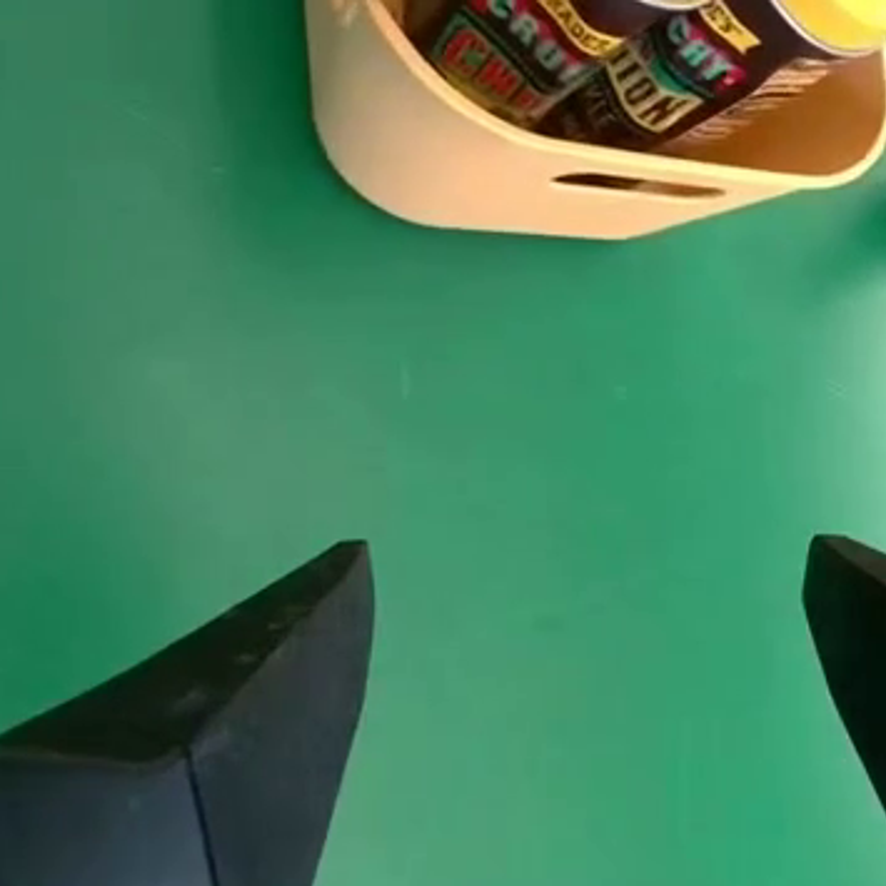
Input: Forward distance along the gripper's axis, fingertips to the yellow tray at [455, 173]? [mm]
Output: 98 mm.
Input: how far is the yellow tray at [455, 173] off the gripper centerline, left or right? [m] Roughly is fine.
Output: 0.02 m to the left.
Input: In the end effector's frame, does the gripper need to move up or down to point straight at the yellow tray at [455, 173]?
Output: Up.
